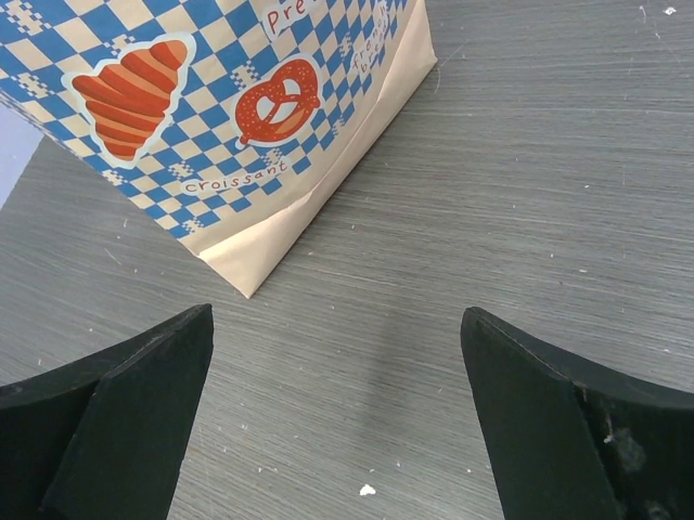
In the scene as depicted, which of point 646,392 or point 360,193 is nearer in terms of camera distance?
point 646,392

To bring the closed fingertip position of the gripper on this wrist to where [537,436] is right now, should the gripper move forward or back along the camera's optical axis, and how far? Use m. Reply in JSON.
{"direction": "back", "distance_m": 0.058}

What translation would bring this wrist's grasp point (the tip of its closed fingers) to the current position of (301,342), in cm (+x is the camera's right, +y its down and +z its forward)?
(-2.9, 4.4, 18.6)

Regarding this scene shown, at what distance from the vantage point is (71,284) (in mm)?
464

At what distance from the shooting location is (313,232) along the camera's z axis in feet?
1.215

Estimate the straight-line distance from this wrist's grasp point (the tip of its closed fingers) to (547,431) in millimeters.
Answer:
78

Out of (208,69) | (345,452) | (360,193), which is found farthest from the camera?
(360,193)

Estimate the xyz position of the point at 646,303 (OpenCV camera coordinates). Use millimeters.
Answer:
(188, 24, 260)

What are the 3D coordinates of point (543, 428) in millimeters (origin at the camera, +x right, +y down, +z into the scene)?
(43, 34, 89)

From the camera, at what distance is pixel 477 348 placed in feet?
0.430

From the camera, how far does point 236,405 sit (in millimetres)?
336

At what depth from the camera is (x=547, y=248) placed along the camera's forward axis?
11.56 inches

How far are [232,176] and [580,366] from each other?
0.216 metres

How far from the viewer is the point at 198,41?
0.594 feet

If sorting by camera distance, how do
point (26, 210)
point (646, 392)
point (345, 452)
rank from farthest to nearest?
point (26, 210) > point (345, 452) > point (646, 392)

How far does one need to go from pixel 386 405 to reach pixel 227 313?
6.38 inches

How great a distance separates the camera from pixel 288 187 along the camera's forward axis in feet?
0.970

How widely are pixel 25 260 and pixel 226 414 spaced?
0.360m

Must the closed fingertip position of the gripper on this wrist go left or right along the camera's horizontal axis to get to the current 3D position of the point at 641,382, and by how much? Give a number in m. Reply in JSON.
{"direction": "right", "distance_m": 0.059}

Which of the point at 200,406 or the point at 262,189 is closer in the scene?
the point at 262,189

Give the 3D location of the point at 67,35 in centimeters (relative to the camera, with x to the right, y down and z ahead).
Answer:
(-10.0, -8.4, 15.4)

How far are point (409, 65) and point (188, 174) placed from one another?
0.221 m

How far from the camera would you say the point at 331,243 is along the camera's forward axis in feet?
1.180

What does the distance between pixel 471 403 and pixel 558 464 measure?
0.671ft

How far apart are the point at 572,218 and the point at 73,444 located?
1.018 ft

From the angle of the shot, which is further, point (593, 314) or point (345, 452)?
point (345, 452)

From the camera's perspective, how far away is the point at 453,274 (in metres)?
0.312
